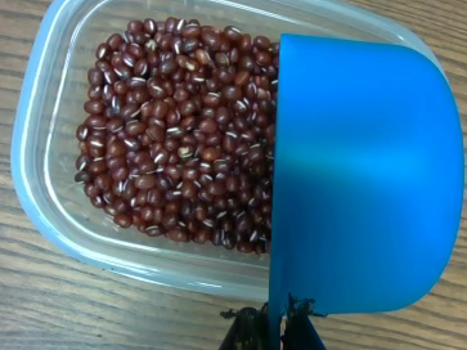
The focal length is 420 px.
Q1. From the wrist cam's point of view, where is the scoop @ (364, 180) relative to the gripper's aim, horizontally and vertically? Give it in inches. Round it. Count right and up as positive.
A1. (1, 1)

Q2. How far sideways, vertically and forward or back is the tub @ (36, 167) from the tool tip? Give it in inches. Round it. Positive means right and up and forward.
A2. (-3, 1, 2)

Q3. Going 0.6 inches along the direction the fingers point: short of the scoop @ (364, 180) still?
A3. yes

